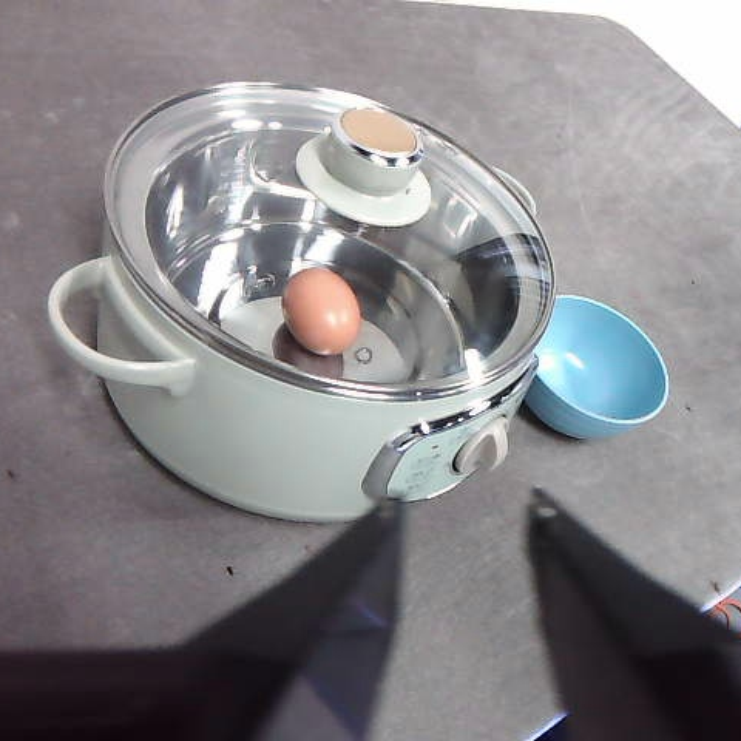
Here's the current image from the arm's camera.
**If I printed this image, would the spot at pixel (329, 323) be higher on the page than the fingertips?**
Yes.

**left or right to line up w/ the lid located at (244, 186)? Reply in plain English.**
Left, judging by the image.

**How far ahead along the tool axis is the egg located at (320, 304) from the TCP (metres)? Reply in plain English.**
Something like 0.268 meters.

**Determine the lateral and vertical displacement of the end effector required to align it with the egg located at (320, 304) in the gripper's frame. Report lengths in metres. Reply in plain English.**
Go 0.083 meters to the left and 0.031 meters down.

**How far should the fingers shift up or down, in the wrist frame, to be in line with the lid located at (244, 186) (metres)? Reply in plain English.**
Jog 0.028 meters up.

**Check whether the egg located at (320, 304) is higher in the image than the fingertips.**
Yes.

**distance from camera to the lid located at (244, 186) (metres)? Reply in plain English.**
0.423 meters, roughly.

